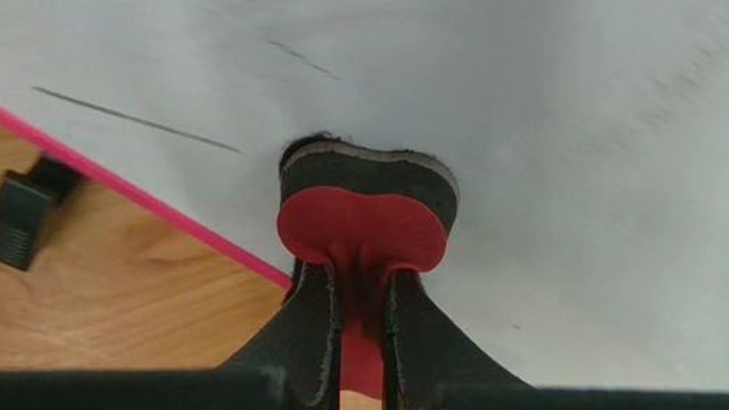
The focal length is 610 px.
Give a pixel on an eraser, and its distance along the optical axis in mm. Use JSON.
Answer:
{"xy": [365, 208], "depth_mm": 115}

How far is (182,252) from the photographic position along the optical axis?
197 mm

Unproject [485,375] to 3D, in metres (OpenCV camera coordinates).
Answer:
(0.016, 0.022, 0.080)

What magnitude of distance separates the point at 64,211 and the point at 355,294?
0.113 metres

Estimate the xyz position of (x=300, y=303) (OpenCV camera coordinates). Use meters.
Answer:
(-0.011, 0.017, 0.109)

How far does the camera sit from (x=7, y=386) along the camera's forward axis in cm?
3.7

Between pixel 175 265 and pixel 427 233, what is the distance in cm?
10.7

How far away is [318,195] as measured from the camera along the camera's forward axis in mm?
114

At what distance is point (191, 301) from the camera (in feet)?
0.650

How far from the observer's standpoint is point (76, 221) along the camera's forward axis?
0.622 feet

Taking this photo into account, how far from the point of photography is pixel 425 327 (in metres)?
0.099

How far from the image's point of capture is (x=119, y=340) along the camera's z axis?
0.193 meters

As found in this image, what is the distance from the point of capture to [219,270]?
20.0 centimetres

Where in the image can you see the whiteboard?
(551, 21)
